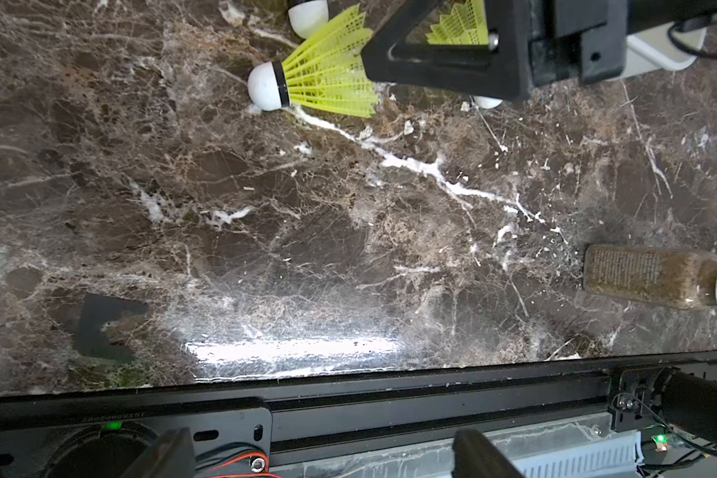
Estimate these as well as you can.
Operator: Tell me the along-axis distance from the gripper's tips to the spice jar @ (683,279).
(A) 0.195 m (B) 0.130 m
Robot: (A) 0.195 m
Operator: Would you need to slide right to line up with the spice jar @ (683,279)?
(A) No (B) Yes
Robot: (B) Yes
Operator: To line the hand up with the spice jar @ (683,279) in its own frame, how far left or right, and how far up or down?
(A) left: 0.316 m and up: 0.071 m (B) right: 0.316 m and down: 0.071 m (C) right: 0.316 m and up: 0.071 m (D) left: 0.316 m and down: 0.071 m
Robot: (B) right: 0.316 m and down: 0.071 m
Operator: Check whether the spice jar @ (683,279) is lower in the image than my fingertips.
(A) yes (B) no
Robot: (B) no
